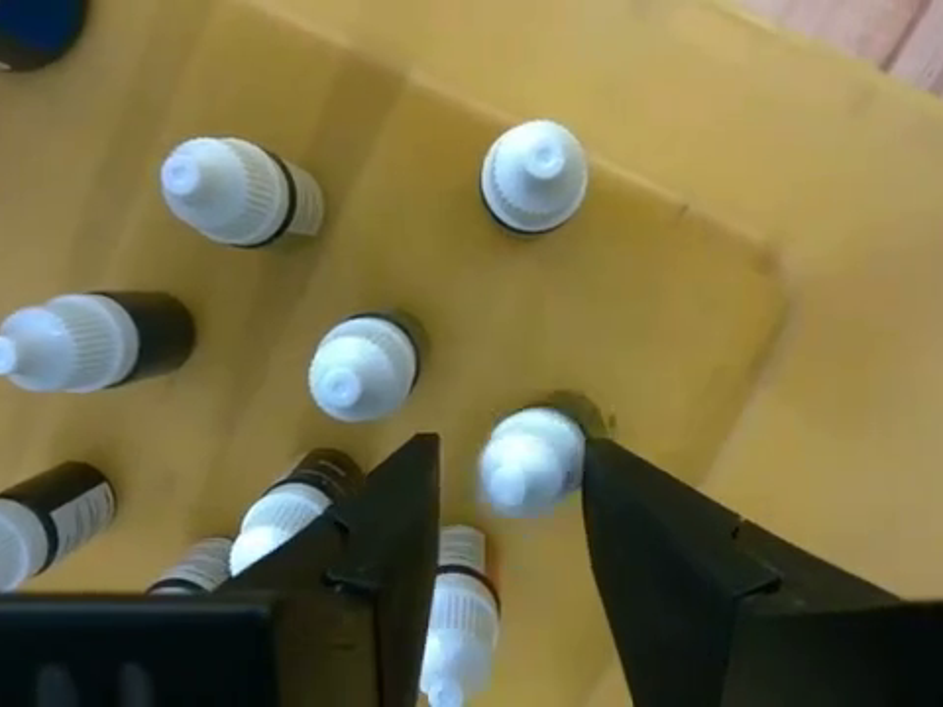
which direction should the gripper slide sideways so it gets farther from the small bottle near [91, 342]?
right

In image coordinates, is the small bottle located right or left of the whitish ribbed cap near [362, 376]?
left

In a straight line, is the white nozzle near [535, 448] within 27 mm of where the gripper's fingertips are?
yes

